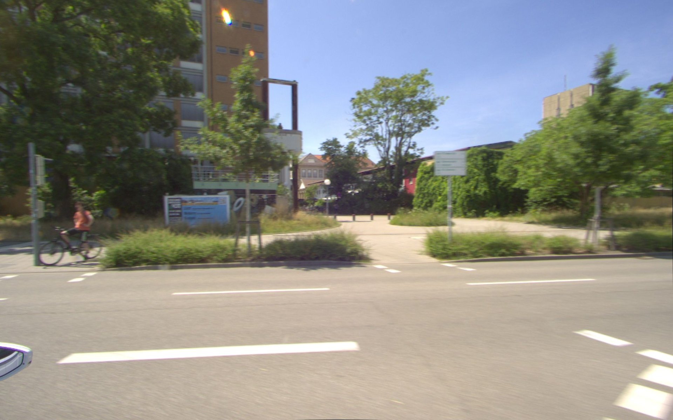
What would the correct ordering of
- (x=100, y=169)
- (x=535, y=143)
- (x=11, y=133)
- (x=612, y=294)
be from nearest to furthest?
(x=612, y=294) < (x=11, y=133) < (x=100, y=169) < (x=535, y=143)

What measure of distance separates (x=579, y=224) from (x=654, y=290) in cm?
1761

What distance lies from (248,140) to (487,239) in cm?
812

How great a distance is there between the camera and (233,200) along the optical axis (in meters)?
20.4

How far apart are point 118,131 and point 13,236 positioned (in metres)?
6.72

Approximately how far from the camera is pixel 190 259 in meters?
10.3

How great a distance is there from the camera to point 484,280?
309 inches

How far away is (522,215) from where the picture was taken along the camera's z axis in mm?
31334

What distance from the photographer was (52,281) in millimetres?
7970

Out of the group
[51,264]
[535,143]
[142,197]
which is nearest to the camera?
[51,264]

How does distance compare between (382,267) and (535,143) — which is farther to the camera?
(535,143)

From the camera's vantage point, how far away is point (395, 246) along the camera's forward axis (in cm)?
1342

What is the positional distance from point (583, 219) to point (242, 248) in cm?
2248

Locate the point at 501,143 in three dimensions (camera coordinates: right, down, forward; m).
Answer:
(24.79, -10.52, 51.73)

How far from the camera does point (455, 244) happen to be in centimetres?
1129

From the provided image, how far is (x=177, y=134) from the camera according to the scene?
32.9 feet

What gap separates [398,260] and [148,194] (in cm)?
2147

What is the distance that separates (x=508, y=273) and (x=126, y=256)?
10373mm

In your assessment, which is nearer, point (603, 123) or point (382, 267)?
point (382, 267)

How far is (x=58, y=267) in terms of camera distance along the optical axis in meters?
9.80

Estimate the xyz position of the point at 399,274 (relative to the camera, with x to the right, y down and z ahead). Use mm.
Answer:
(1573, 1401, 8682)

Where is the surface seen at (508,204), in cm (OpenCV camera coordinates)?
(1500, -104, 3005)

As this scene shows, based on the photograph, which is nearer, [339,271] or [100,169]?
[339,271]
